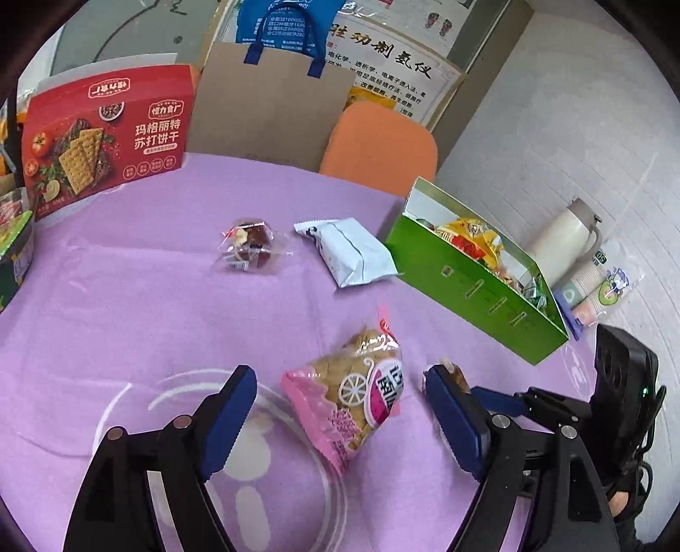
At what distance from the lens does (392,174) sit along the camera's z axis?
0.67 m

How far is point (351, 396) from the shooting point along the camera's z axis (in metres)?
0.13

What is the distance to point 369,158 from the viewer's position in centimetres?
62.6

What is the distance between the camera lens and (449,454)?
0.16 metres

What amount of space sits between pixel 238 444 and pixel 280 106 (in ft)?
2.42

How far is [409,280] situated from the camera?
281 mm

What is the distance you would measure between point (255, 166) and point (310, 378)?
1.129 feet

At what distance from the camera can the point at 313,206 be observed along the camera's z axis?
1.051 feet

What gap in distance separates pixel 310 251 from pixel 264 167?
198 millimetres

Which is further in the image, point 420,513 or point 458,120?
point 458,120

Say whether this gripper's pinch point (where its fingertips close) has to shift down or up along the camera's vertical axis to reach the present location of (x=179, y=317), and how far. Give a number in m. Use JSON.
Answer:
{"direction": "up", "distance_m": 0.022}

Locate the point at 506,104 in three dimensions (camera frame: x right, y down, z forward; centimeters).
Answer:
(64.8, -75.9, 65.5)

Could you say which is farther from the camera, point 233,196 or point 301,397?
point 233,196

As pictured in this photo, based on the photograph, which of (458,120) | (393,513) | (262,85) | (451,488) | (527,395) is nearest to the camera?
(393,513)

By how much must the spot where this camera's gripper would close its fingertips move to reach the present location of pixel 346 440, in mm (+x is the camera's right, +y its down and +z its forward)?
(3, 40, -8)

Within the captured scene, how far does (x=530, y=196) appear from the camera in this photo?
2.101 ft

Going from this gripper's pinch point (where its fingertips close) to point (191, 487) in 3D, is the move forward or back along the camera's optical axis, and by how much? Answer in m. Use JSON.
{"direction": "back", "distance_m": 0.086}

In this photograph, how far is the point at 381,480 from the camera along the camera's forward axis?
135 millimetres

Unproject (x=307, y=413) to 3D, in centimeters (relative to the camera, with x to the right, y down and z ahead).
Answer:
(-1.8, 5.9, 12.5)

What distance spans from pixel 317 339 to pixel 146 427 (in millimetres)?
134

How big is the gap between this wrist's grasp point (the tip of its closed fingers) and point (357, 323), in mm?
88

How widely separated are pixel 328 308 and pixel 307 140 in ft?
2.09

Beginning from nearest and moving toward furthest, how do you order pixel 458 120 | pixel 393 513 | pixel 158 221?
pixel 393 513, pixel 158 221, pixel 458 120

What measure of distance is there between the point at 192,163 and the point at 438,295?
0.37 m

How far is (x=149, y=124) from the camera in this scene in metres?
0.19

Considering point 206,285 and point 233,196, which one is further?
point 233,196

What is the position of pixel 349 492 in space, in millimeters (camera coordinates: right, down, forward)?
(5, 115, 124)
